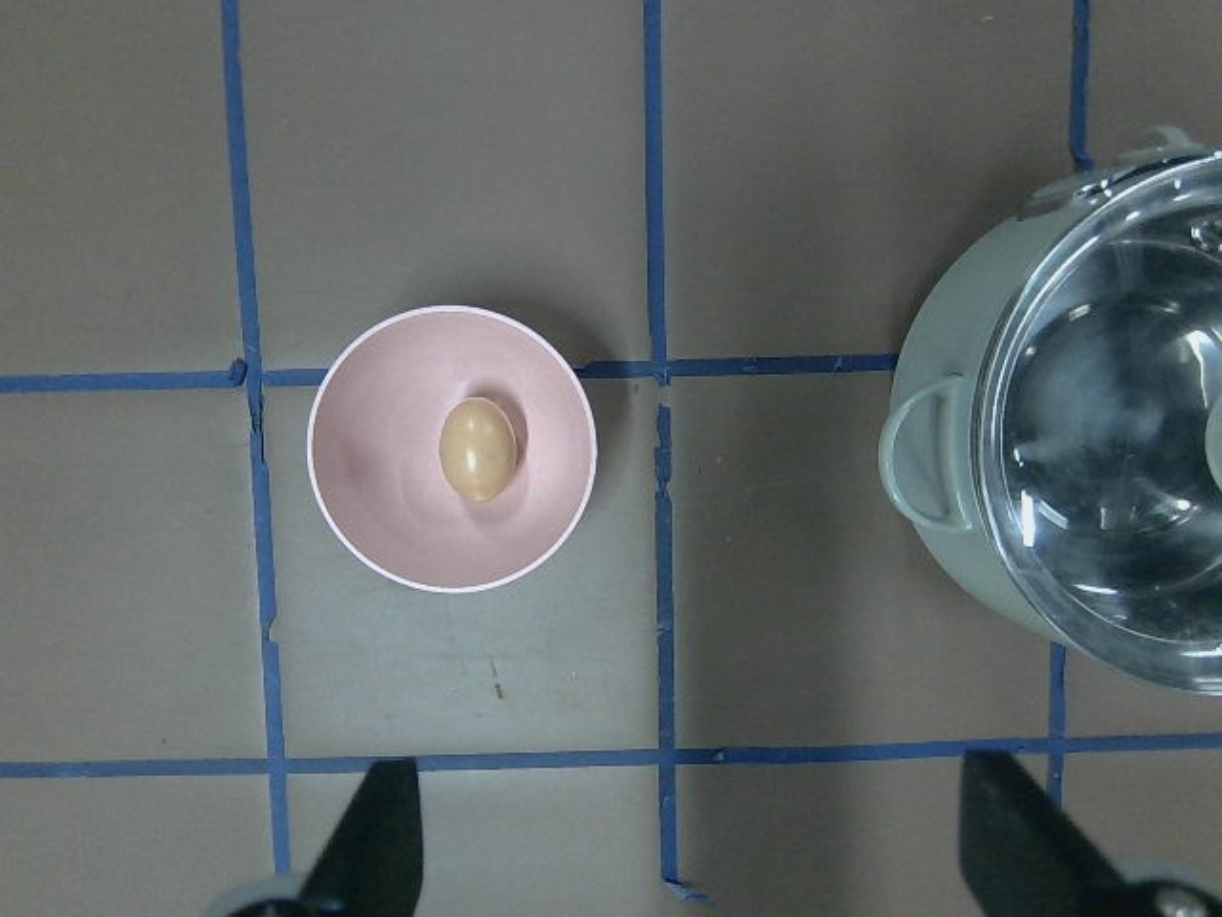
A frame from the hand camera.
The egg vs the pink bowl seen at (401, 377): smaller in real life is the egg.
Given the location of the egg seen at (478, 447), the move that brings the pink bowl seen at (401, 377) there in camera terms is 5 cm right, 4 cm down and 2 cm back.
